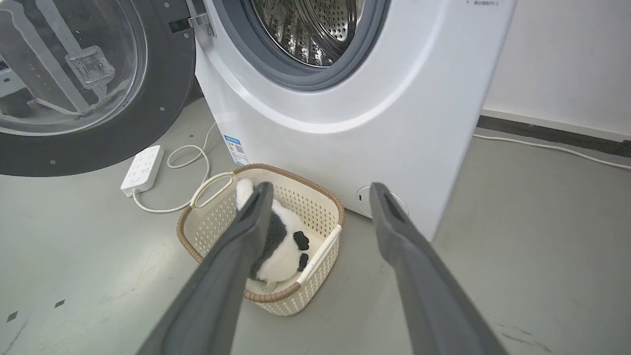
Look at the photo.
> Can you tell me whether the point at column 214, row 170 or the point at column 565, row 250 is closer to the camera?
Going with the point at column 565, row 250.
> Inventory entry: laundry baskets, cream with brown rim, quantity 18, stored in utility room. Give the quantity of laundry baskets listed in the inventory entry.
18 baskets
> Say the depth of the white power strip at column 143, row 168.
Depth: 33.6 inches.
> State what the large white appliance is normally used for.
Washing clothes
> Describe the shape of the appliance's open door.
The door is round.
> At what distance from the camera does the point at column 206, row 163 appear?
That's 34.0 inches.
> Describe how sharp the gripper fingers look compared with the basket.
The gripper fingers look blurrier than the basket.
